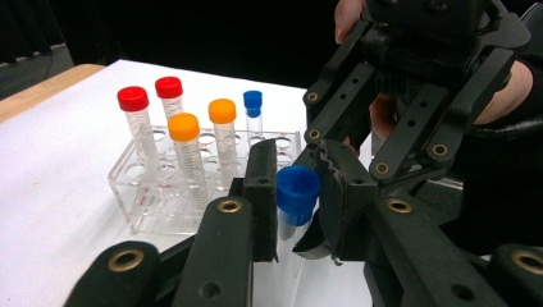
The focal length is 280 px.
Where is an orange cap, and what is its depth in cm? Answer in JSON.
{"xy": [220, 108], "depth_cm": 21.0}
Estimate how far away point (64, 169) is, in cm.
32.1
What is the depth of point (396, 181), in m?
0.11
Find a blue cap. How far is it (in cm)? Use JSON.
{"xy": [299, 181], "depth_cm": 10.2}
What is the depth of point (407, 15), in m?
0.12
